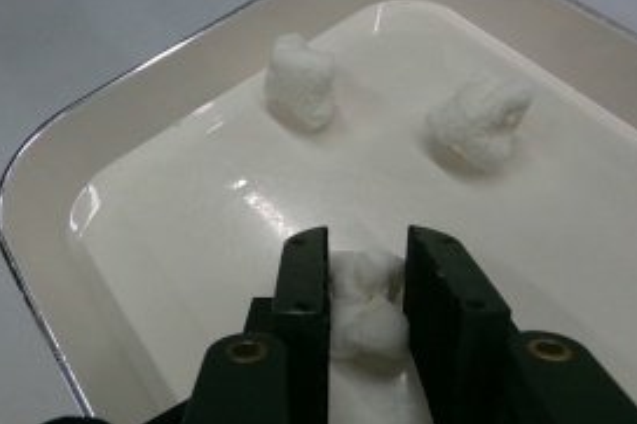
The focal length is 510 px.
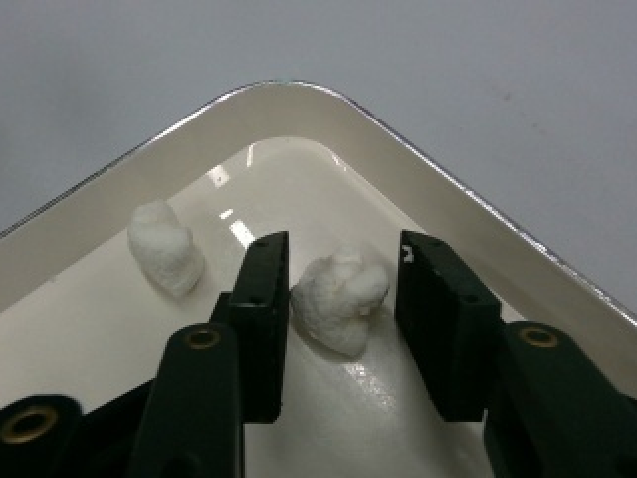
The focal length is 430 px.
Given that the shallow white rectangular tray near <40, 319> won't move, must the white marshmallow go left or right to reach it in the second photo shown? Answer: left
